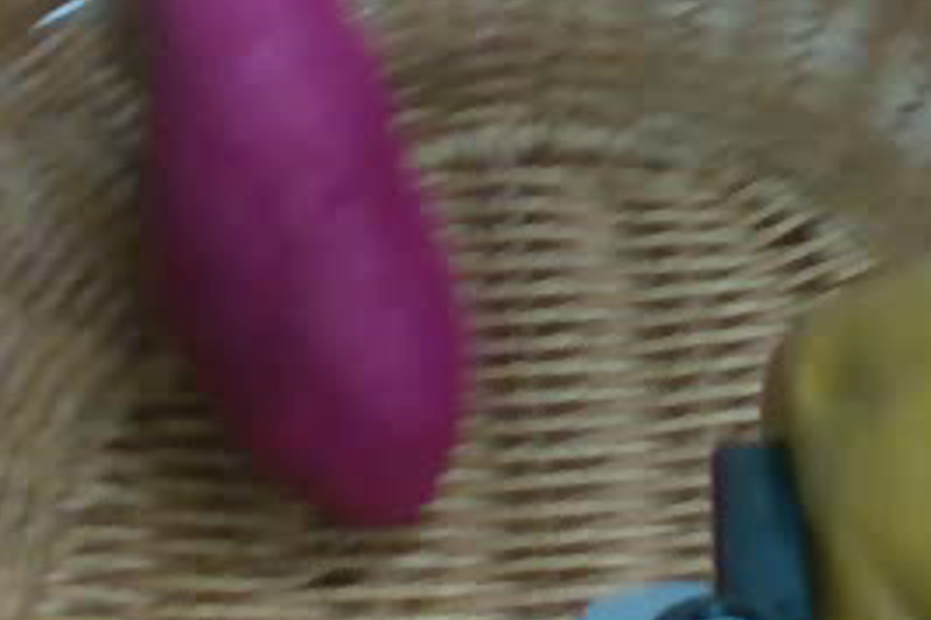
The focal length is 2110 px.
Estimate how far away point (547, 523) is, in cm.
37.6
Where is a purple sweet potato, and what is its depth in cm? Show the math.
Position in the image: (299, 253)
Opposite edges: (150, 236), (402, 149)
Apparent size = sqrt((402 - 150)**2 + (236 - 149)**2) = 267 px
Actual size ~ 4.3 cm
Depth = focal length * actual size / apparent size = 2110 * 4.3 / 267 = 34.0 cm
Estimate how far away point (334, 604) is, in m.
0.373
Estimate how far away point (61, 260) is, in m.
0.373
